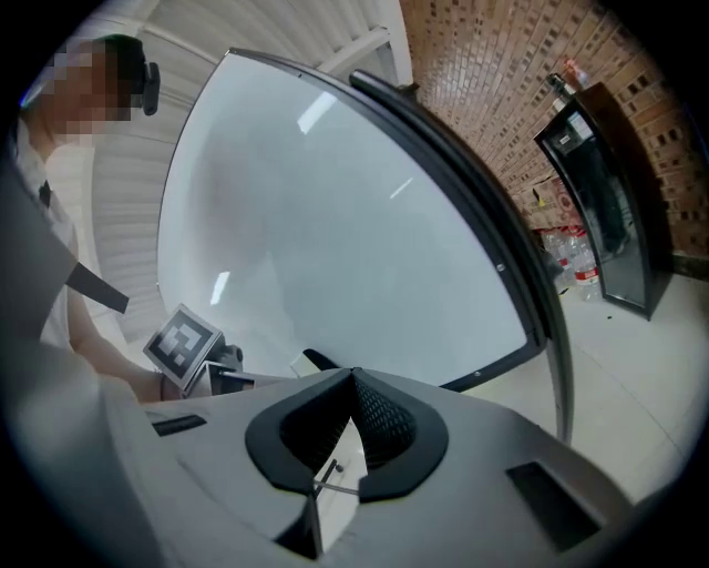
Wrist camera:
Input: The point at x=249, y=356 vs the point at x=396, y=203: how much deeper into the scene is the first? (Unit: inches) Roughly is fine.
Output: 7
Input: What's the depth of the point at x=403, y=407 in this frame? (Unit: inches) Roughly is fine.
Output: 2
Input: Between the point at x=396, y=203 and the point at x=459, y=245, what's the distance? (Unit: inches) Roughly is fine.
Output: 3
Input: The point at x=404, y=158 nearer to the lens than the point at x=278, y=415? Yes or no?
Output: no
